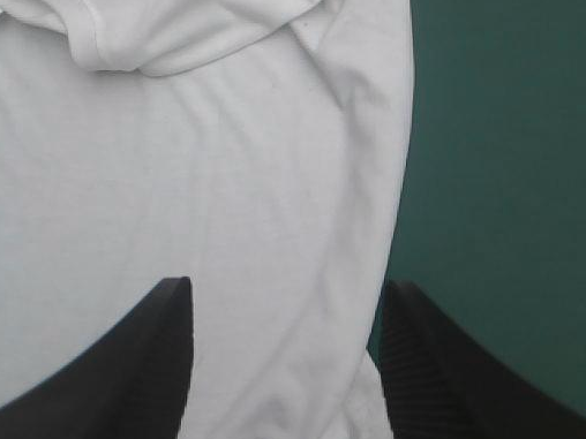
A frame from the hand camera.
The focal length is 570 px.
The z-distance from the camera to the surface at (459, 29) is 38 cm.
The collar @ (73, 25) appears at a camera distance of 37 cm.
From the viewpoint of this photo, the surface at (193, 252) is 38 cm away.
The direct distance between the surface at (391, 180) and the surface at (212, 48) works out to 15 cm.
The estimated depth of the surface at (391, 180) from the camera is 36 cm.
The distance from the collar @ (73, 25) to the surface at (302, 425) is 29 cm.
